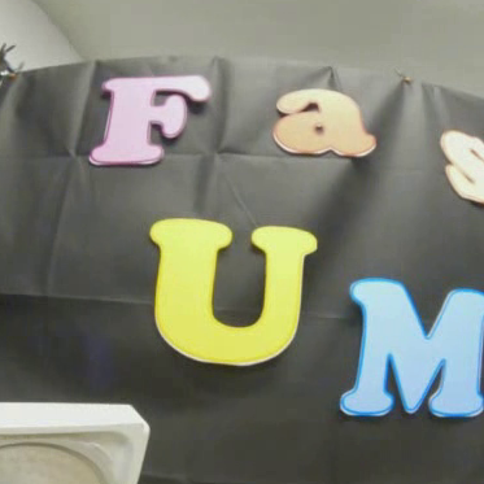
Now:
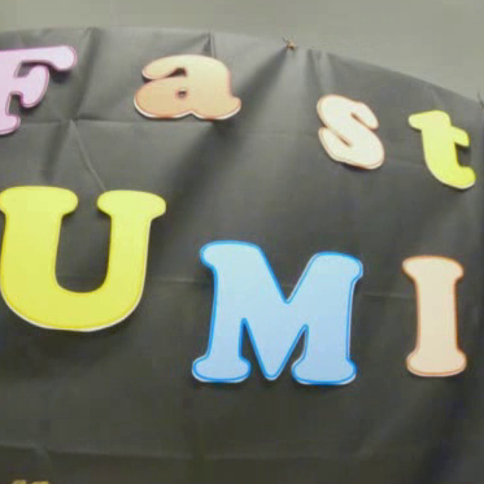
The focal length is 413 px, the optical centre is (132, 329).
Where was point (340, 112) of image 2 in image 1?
[461, 148]
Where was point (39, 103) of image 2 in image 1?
[180, 133]
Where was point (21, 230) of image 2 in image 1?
[177, 263]
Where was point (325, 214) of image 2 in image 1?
[457, 251]
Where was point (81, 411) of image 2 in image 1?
[232, 443]
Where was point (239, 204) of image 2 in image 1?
[381, 241]
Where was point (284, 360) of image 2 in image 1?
[423, 393]
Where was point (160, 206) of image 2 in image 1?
[312, 244]
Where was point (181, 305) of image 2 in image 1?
[330, 340]
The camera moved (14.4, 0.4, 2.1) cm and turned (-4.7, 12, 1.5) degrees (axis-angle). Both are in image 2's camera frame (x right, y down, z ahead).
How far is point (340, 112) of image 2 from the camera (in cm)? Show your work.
In image 1: (461, 148)
Lens distortion: too large to triangulate
Estimated depth ≈ 79.9 cm
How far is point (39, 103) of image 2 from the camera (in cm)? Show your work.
In image 1: (180, 133)
Lens distortion: too large to triangulate
Estimated depth ≈ 85.9 cm
